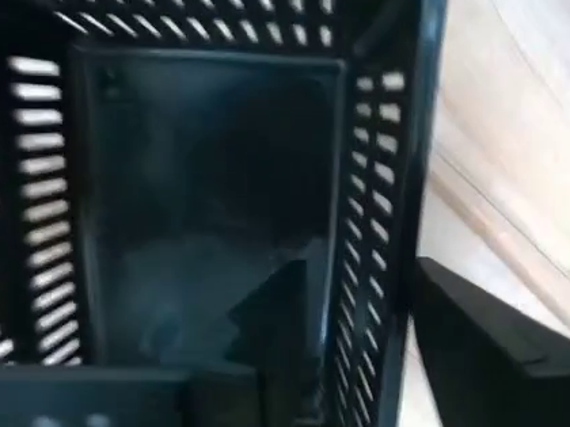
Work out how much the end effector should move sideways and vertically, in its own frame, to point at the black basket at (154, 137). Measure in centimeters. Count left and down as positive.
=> [6.4, -2.5]
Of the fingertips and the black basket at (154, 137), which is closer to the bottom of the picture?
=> The fingertips.
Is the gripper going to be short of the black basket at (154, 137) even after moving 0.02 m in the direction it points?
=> Yes.
